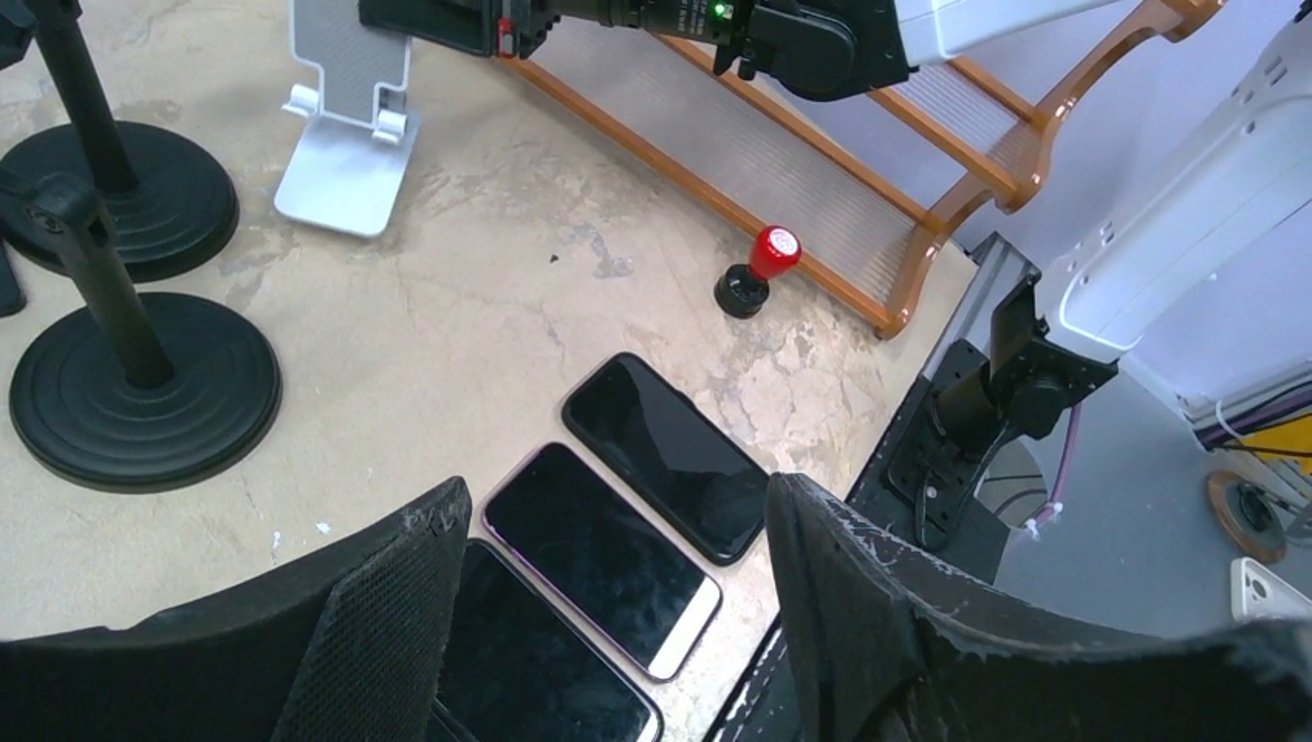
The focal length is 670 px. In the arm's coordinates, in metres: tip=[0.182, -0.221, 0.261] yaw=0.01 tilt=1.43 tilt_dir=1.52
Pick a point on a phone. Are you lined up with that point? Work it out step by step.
Phone: at (557, 517)
Where the gripper would land if lowered vertically: (481, 671)
Gap right in the picture ≈ 0.031 m
Gap up in the picture ≈ 0.086 m
Picture right, in the arm's axes = (cos(yaw), sin(yaw)) = (cos(0.01), sin(0.01)) = (1.000, 0.010)
Picture up, in the arm's axes = (-sin(yaw), cos(yaw)) = (-0.010, 1.000)
Move = gap right × picture right + gap up × picture up = 0.031 × (1.000, 0.010) + 0.086 × (-0.010, 1.000) = (0.030, 0.086) m
Goal = tip + move = (0.182, -0.221) + (0.030, 0.086) = (0.212, -0.135) m
Length of the move = √(0.030² + 0.086²) = 0.091 m
Lined up (within 0.02 m)? 0.091 ≥ 0.02, so no
